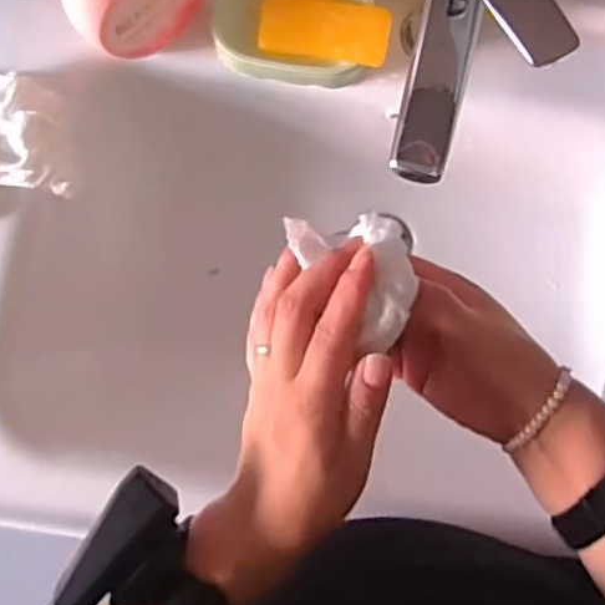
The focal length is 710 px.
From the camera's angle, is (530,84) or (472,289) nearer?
(472,289)

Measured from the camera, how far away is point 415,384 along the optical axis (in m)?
0.454

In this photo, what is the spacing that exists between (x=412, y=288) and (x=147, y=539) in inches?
7.19

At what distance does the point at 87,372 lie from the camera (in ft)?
2.063

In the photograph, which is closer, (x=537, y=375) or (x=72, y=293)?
(x=537, y=375)

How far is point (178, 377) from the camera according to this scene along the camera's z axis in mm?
695

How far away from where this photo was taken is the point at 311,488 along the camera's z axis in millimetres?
366

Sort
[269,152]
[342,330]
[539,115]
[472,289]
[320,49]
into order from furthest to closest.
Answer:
1. [269,152]
2. [539,115]
3. [320,49]
4. [472,289]
5. [342,330]

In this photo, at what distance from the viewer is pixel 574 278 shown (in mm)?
688

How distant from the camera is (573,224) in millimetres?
678

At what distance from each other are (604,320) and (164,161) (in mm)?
451

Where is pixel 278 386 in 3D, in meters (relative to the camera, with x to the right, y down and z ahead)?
(-0.011, 0.042, 0.380)

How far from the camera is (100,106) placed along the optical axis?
0.624 metres

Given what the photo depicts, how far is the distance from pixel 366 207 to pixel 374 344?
0.379 m

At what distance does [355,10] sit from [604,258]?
13.41 inches

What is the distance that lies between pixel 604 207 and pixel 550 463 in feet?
1.141

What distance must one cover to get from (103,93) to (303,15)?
7.76 inches

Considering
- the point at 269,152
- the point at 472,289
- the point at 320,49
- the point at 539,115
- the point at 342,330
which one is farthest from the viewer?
the point at 269,152

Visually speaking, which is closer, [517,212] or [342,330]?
[342,330]

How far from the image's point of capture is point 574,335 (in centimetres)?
69.6

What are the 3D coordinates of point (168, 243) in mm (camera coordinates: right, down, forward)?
(-127, -59, 691)

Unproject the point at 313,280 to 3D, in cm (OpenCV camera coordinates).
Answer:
(0.6, -1.2, 37.3)

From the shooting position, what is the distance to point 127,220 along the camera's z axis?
0.652 meters
